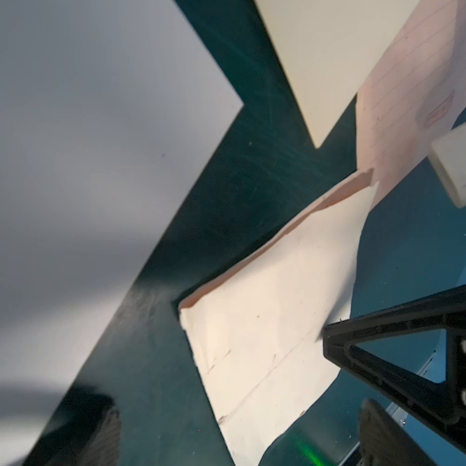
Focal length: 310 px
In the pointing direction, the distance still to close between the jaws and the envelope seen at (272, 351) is 4.2 centimetres.
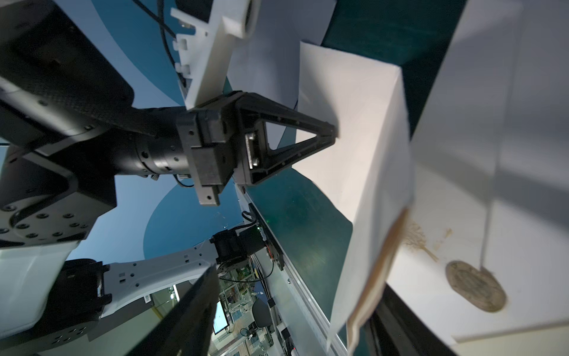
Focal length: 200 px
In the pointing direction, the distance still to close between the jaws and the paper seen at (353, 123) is 8.1 centimetres.
